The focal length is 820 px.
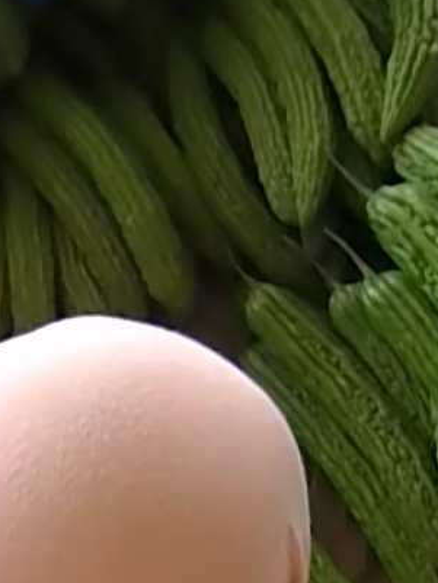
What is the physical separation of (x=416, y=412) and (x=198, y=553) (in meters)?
0.409

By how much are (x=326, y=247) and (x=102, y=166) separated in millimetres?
201

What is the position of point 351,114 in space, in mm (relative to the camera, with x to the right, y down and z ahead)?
(98, -127, 624)

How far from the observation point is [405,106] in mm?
595

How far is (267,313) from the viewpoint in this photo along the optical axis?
2.139 feet

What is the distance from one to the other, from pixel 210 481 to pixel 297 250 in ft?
1.487

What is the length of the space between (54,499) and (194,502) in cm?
3.5

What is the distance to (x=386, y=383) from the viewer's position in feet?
1.998

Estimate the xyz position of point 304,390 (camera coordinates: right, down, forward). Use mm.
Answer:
(67, 78, 635)

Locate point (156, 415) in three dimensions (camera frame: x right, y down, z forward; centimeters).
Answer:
(-1.6, 3.3, 21.4)

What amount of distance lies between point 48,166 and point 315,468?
35.5cm

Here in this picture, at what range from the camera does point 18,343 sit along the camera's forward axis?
0.258 meters

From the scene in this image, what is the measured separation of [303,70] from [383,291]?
195 millimetres

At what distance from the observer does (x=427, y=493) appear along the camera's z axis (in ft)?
1.808

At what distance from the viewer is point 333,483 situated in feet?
2.024

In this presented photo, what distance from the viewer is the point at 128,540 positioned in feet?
0.669

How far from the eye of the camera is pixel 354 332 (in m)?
0.629

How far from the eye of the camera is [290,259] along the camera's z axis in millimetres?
673
